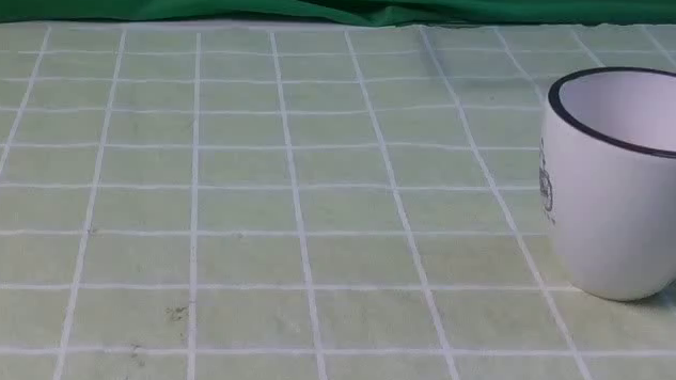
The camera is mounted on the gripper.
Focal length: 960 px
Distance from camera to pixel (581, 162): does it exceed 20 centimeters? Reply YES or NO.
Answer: YES
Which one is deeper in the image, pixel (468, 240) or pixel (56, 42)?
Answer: pixel (56, 42)
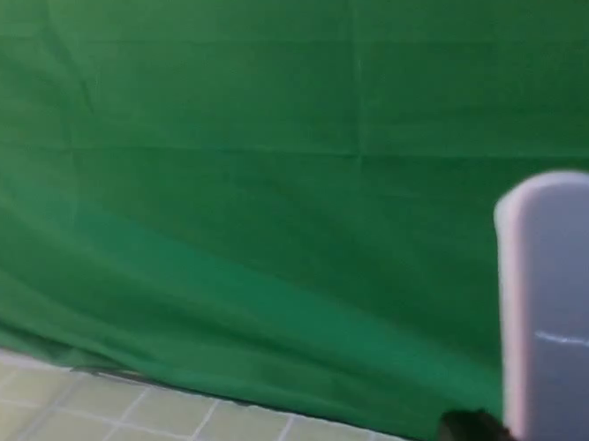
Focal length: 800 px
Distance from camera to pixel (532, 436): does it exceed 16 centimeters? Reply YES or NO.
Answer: NO
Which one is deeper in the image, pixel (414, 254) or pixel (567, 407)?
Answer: pixel (414, 254)
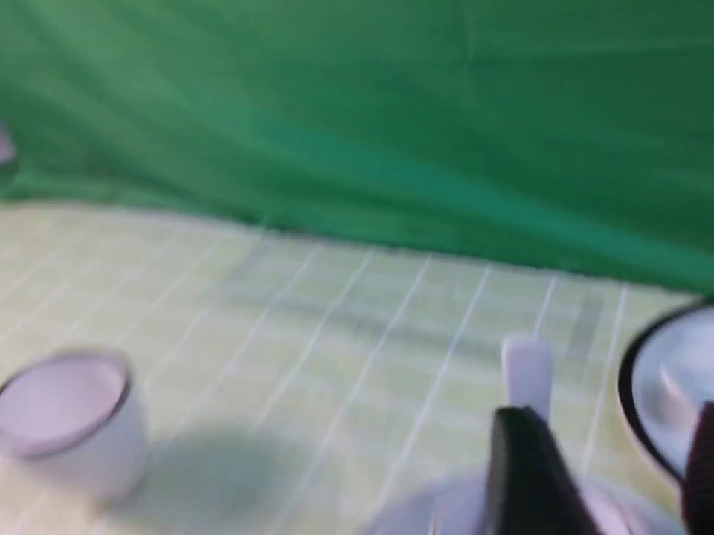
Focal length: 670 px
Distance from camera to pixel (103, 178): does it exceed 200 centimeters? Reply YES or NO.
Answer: NO
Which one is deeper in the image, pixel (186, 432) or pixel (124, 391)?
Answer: pixel (186, 432)
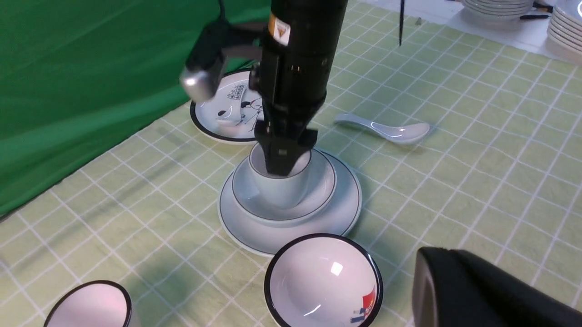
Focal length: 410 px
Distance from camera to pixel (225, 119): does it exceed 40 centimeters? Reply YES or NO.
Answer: YES
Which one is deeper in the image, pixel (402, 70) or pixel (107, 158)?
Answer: pixel (402, 70)
